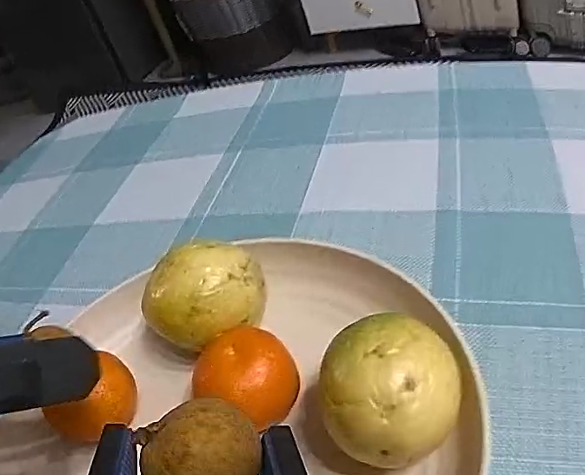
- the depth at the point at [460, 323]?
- 8.6 inches.
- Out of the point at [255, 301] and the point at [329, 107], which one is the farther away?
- The point at [329, 107].
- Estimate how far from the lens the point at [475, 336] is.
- 8.3 inches.
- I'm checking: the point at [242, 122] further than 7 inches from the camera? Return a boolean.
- True
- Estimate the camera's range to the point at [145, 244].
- 12.6 inches.
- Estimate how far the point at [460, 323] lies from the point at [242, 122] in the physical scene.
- 10.0 inches.
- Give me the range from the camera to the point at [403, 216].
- 11.1 inches.
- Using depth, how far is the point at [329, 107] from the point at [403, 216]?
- 5.8 inches.
